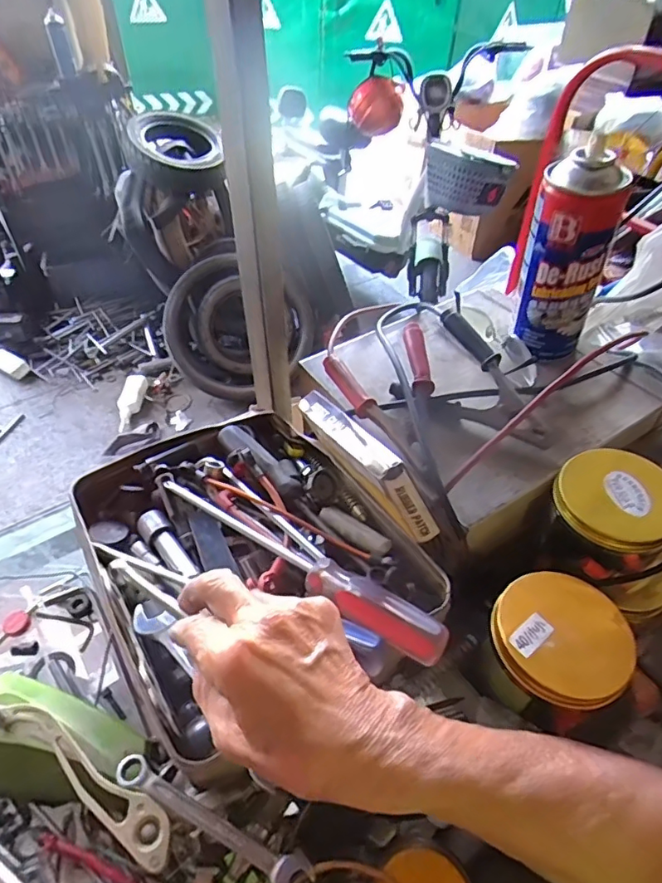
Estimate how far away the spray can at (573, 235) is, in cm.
44.9
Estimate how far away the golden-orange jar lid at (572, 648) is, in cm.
34.0
